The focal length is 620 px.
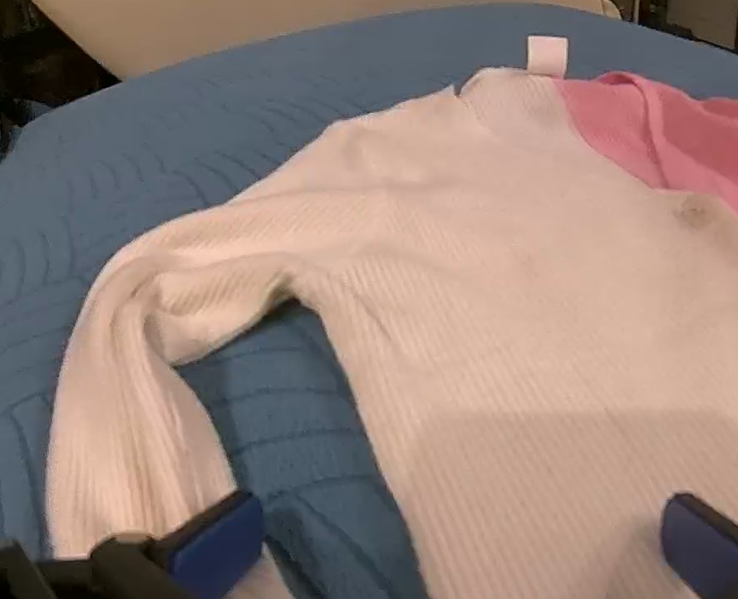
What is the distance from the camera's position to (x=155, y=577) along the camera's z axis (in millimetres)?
82

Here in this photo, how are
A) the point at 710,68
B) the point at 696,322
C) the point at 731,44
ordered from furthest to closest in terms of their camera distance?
1. the point at 731,44
2. the point at 710,68
3. the point at 696,322

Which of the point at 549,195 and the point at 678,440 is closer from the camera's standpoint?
the point at 678,440

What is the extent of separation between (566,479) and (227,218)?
0.194 meters

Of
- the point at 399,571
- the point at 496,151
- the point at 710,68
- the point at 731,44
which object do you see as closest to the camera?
the point at 399,571

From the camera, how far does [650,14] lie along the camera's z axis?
2815 millimetres

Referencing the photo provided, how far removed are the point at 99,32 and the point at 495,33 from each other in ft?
2.079

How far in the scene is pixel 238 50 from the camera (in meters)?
0.749

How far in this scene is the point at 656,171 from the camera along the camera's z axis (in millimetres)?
327

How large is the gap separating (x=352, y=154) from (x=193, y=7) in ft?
2.415

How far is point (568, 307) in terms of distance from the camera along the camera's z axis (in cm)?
22.6

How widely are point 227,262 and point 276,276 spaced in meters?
0.026

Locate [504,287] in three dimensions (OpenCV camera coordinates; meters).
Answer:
(0.053, -0.005, 0.239)

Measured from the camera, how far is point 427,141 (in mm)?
359

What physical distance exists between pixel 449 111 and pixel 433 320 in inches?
8.03

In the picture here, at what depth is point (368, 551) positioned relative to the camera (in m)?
0.157

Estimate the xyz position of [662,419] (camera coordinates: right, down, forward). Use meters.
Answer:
(0.091, 0.036, 0.174)

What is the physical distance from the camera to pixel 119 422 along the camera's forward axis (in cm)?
17.7

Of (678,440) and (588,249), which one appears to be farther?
(588,249)

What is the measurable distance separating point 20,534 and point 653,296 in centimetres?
24.8

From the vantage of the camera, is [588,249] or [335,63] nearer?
[588,249]

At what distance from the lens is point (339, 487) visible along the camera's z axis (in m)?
0.176

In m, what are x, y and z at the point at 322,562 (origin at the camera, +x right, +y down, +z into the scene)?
(-0.014, 0.070, 0.156)
